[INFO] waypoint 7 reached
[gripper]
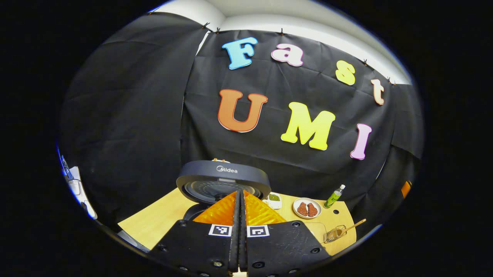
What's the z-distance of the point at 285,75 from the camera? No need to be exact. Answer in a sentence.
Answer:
The point at 285,75 appears at a camera distance of 65cm.
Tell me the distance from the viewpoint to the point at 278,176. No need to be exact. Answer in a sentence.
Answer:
The z-distance from the camera to the point at 278,176 is 77cm.
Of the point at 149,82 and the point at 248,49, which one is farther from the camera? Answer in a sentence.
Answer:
Between the point at 248,49 and the point at 149,82, the greater distance from the camera belongs to the point at 248,49.
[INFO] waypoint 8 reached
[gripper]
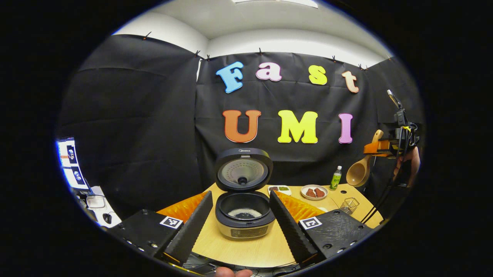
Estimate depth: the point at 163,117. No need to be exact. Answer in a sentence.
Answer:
The camera depth at the point at 163,117 is 73cm.
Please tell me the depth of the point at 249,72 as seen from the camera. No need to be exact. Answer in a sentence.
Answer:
The point at 249,72 sits 92cm from the camera.
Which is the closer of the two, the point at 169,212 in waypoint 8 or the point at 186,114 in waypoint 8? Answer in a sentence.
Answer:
Of the point at 169,212 in waypoint 8 and the point at 186,114 in waypoint 8, the camera is closer to the point at 169,212 in waypoint 8.
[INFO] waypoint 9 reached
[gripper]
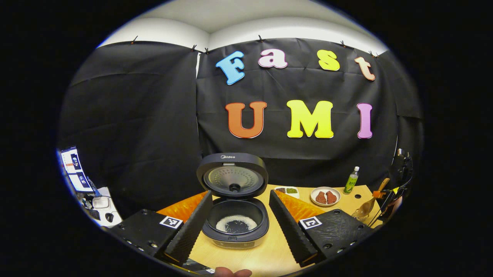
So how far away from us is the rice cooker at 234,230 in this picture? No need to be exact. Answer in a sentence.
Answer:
In camera coordinates, the rice cooker at 234,230 has a depth of 33cm.
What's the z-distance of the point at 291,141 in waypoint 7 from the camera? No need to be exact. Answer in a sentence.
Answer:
Along the camera's viewing axis, the point at 291,141 in waypoint 7 is 72cm out.
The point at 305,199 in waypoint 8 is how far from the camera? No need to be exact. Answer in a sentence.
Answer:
The distance from the camera to the point at 305,199 in waypoint 8 comes out to 58cm.
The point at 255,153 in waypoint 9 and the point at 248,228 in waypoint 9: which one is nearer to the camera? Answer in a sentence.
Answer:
The point at 255,153 in waypoint 9 and the point at 248,228 in waypoint 9 differ in depth, and the closer of them is the point at 248,228 in waypoint 9.
